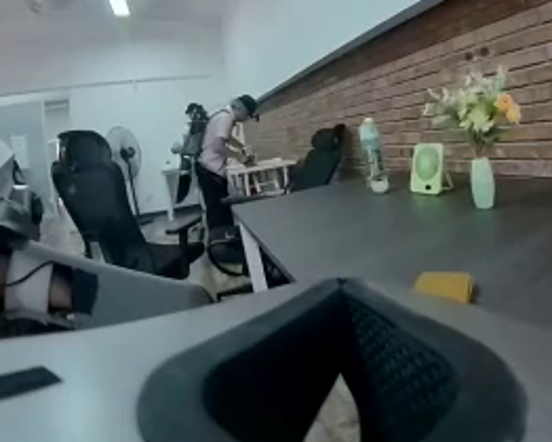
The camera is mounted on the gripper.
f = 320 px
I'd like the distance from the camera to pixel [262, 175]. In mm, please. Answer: 3184 millimetres
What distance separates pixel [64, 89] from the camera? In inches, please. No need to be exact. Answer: 175 inches
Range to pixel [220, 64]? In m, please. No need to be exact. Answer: 4.84 metres
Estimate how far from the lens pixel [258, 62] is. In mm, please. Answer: 3033 millimetres
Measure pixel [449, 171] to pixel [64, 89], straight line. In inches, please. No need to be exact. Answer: 216 inches
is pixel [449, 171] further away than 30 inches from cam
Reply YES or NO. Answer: YES
